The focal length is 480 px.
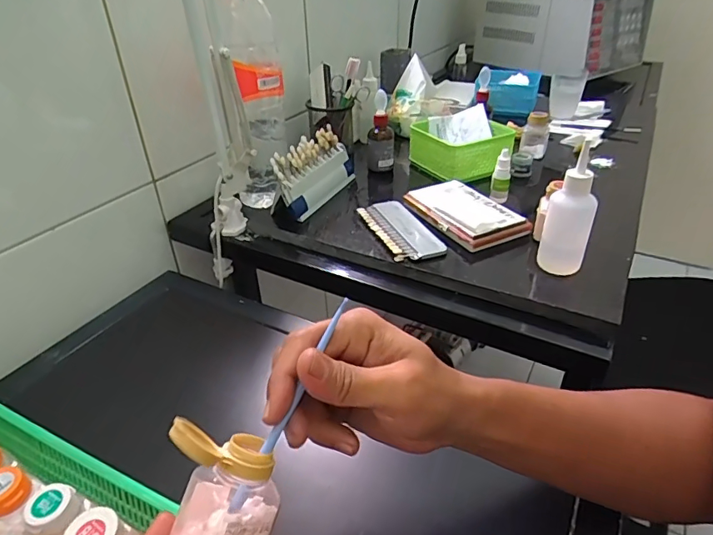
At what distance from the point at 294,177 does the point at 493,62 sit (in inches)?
42.74

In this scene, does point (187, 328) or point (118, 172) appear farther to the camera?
point (118, 172)

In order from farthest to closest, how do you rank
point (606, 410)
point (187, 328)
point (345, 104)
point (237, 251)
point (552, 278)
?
point (345, 104) > point (237, 251) > point (187, 328) > point (552, 278) > point (606, 410)

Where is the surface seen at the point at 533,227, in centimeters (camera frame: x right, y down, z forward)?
(22.5, -5.0, 60.5)

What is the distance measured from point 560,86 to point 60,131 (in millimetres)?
1088

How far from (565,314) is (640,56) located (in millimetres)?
1394

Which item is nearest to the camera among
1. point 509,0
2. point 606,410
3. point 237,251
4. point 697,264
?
point 606,410

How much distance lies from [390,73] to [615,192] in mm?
582

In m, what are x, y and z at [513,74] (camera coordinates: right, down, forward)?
(0.363, -0.446, 1.101)

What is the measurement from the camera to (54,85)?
978 mm

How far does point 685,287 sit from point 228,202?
102.6 centimetres

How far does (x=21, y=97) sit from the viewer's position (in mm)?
1001

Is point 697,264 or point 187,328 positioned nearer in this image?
point 187,328

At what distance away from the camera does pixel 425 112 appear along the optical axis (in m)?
0.949

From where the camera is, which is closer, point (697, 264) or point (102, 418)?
point (102, 418)

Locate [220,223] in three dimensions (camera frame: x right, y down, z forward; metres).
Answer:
(-0.191, -0.061, 0.668)

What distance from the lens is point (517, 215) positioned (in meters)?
0.620

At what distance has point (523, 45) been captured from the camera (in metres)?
1.346

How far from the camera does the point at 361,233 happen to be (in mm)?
633

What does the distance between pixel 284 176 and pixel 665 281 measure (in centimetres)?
95.2

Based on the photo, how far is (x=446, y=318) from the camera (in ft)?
1.758

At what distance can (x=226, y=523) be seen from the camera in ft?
0.790

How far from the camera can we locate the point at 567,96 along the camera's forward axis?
1034 millimetres
